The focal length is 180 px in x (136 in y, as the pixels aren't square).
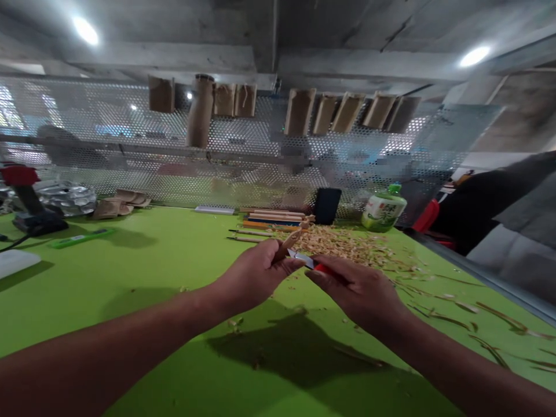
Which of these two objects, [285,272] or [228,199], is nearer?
[285,272]

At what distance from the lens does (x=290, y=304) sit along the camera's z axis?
12.33 inches

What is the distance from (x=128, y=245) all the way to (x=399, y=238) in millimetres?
808

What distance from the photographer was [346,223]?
74.5cm

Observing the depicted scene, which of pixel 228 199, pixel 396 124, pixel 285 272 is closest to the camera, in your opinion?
pixel 285 272

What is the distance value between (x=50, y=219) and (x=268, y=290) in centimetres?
61.1

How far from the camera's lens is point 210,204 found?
28.49 inches

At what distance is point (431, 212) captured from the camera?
156.4 cm

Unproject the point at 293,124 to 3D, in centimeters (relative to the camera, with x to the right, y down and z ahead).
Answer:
(4.2, -32.6, 56.2)

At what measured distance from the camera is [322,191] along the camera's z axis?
694 mm

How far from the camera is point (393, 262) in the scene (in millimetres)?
515

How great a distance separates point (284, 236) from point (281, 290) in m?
0.239

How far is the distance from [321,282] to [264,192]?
68.2 centimetres

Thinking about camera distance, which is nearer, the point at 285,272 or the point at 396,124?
the point at 285,272

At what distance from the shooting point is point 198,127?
494 mm

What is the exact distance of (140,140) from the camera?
680.3cm

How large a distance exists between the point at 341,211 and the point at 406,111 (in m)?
0.463

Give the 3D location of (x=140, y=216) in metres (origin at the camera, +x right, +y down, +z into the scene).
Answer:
(-0.470, 0.037, 0.558)

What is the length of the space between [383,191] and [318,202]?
0.739 ft

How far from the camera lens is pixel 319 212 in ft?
2.319

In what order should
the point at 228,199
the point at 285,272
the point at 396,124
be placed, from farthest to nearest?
the point at 228,199 > the point at 396,124 > the point at 285,272

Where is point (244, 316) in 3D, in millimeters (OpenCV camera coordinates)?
(-51, 220, 274)

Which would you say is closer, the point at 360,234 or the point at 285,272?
the point at 285,272
